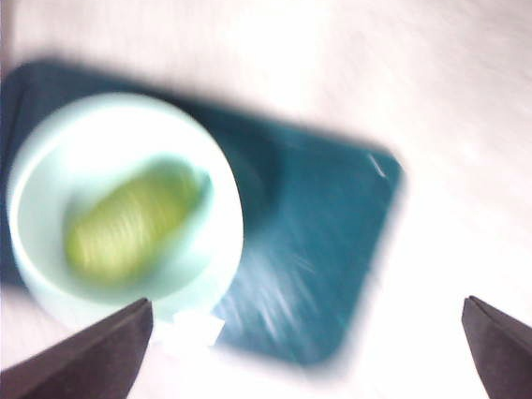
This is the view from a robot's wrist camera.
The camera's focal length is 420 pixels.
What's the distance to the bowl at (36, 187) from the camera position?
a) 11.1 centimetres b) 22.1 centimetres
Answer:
b
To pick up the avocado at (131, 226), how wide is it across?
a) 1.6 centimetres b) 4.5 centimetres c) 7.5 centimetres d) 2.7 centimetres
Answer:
b
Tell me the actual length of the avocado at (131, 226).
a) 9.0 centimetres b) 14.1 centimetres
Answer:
a
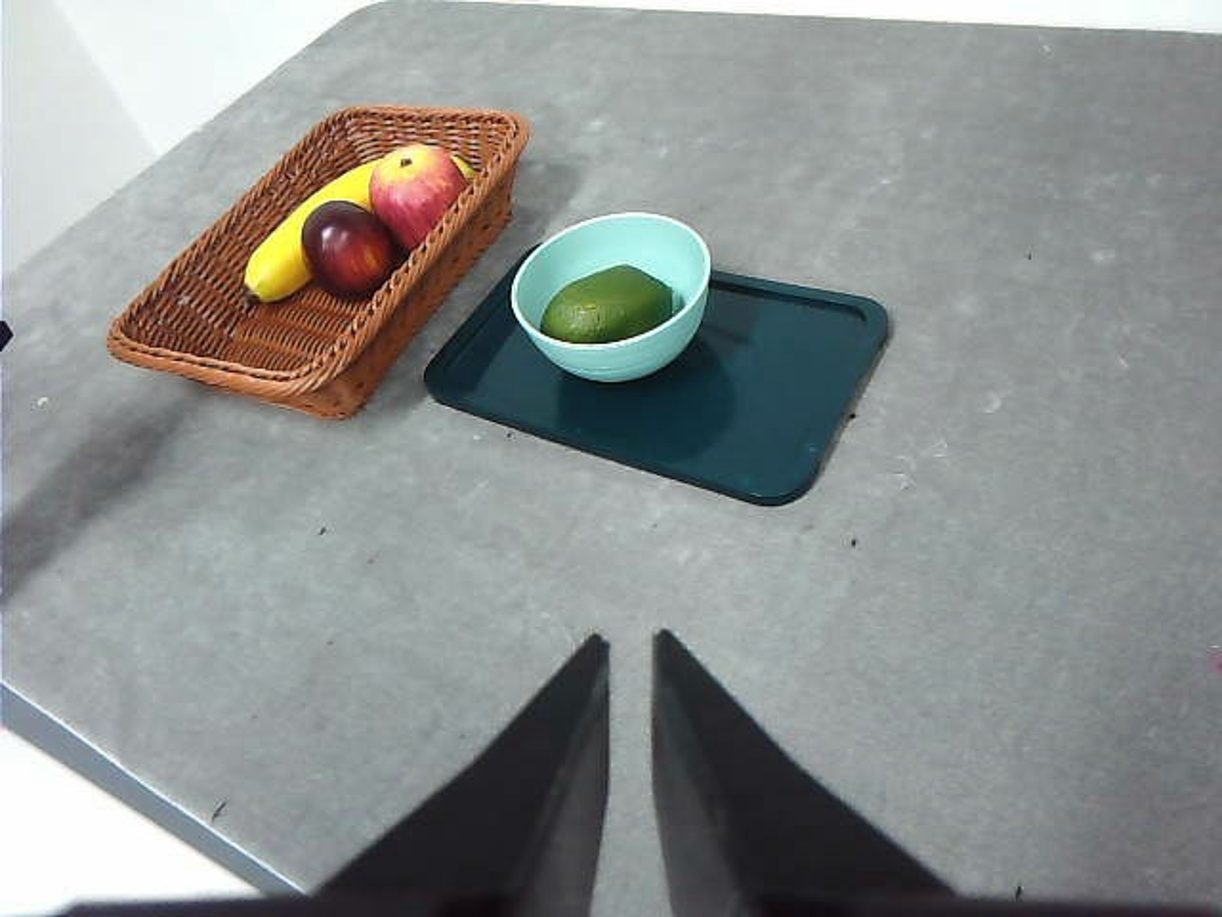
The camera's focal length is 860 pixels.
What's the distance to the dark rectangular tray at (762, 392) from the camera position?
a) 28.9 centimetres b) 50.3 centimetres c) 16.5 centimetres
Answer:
b
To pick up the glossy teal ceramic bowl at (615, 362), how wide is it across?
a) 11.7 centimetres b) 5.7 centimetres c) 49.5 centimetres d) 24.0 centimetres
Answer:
a
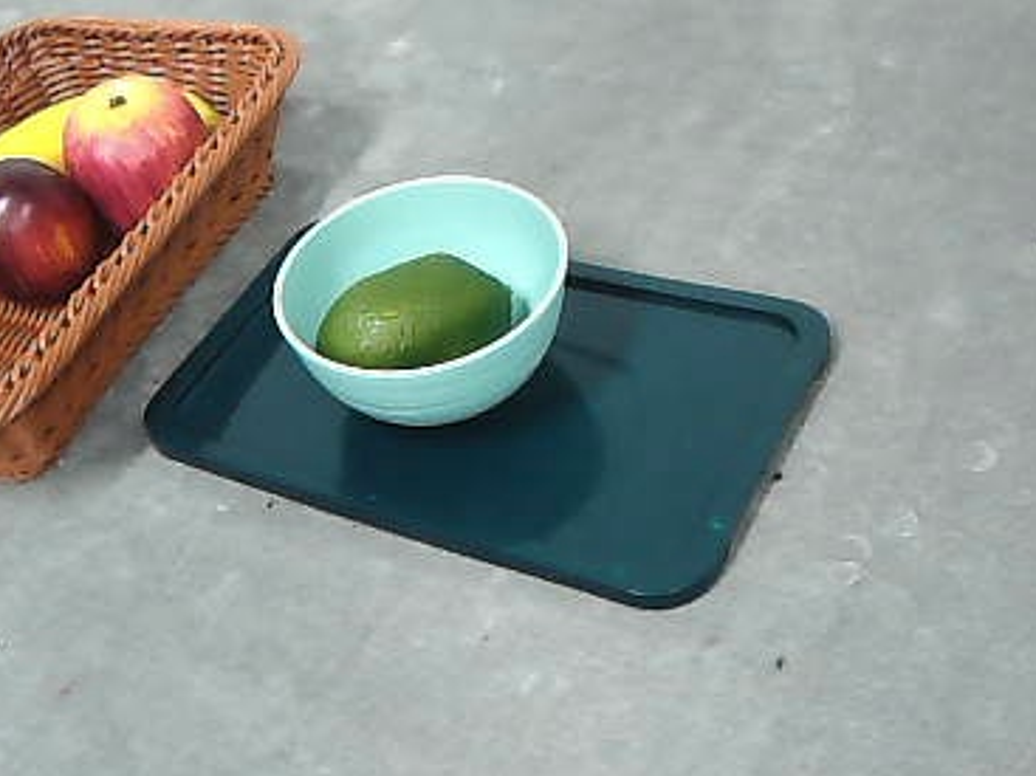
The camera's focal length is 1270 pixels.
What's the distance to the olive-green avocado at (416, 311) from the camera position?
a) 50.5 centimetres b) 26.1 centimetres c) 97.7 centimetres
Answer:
a
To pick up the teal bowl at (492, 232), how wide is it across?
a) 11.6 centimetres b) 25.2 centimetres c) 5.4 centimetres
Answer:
a
